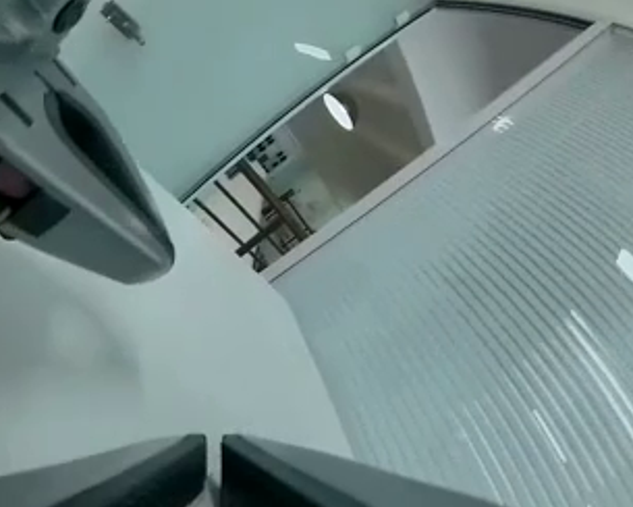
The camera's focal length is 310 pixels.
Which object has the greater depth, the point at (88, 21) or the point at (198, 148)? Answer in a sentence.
Out of the point at (88, 21) and the point at (198, 148), the one further from the camera is the point at (198, 148).

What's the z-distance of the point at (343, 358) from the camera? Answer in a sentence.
Seen from the camera, the point at (343, 358) lies at a depth of 0.68 m.

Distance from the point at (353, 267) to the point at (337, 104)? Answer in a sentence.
A straight line from the point at (337, 104) to the point at (353, 267) would be 3.29 m long.

